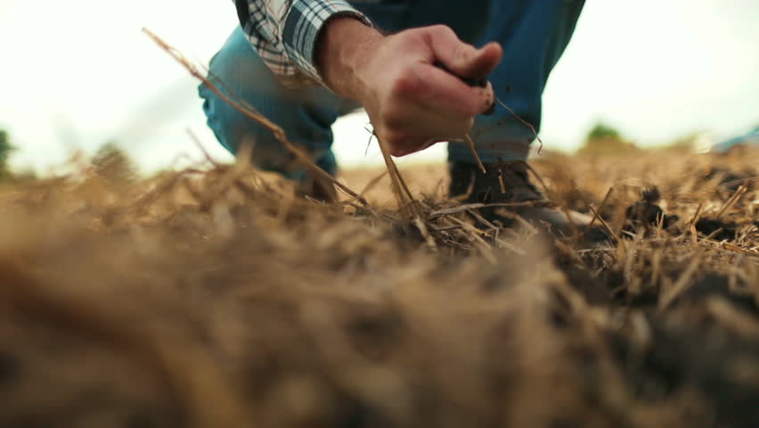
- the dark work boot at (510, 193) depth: 34.6 inches
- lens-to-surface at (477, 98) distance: 22.0 inches
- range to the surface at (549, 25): 39.9 inches
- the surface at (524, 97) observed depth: 40.2 inches
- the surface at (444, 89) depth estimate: 21.3 inches
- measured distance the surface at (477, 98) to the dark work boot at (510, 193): 13.7 inches
